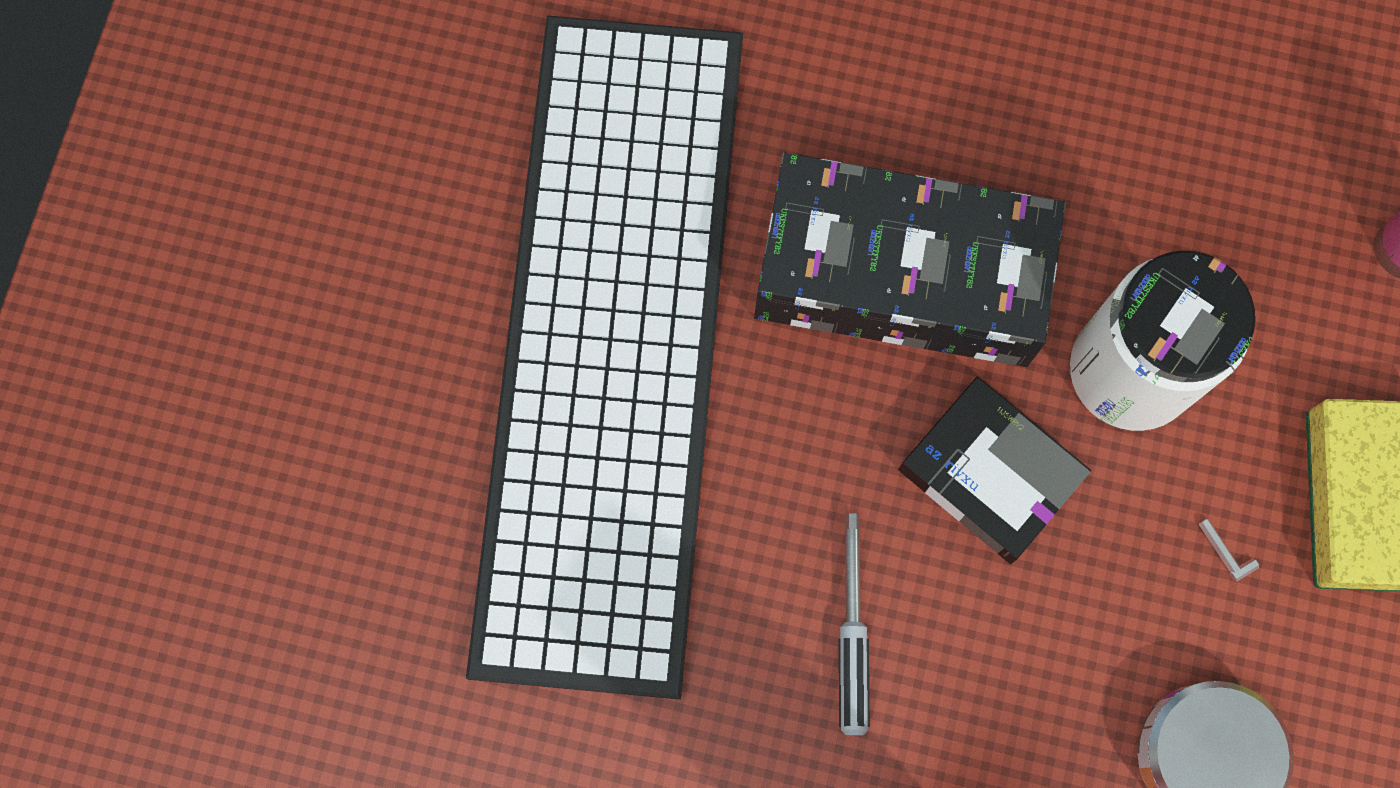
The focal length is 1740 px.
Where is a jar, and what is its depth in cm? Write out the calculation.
Pixel: (1162, 340)
Endpoints: (1113, 292), (1210, 389)
Size in pixels = √((1210 - 1113)² + (389 - 292)²) = 137 px
Physical size ≈ 7.7 cm
Depth = focal length × physical size / size in pixels = 1740 × 7.7 / 137 = 97.8 cm
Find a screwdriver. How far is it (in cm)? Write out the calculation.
Pixel: (853, 642)
Endpoints: (852, 513), (854, 735)
Size in pixels = √((854 - 852)² + (735 - 513)²) = 222 px
Physical size ≈ 13.4 cm
Depth = focal length × physical size / size in pixels = 1740 × 13.4 / 222 = 105.0 cm
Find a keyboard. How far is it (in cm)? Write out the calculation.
Pixel: (608, 361)
Endpoints: (573, 689), (635, 23)
Size in pixels = √((635 - 573)² + (689 - 23)²) = 669 px
Physical size ≈ 43.3 cm
Depth = focal length × physical size / size in pixels = 1740 × 43.3 / 669 = 112.6 cm
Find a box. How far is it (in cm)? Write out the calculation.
Pixel: (994, 470)
Endpoints: (937, 422), (1051, 517)
Size in pixels = √((1051 - 937)² + (517 - 422)²) = 148 px
Physical size ≈ 9.0 cm
Depth = focal length × physical size / size in pixels = 1740 × 9.0 / 148 = 105.8 cm
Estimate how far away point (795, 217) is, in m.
1.061
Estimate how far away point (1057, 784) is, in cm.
104.4
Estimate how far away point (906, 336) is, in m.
1.085
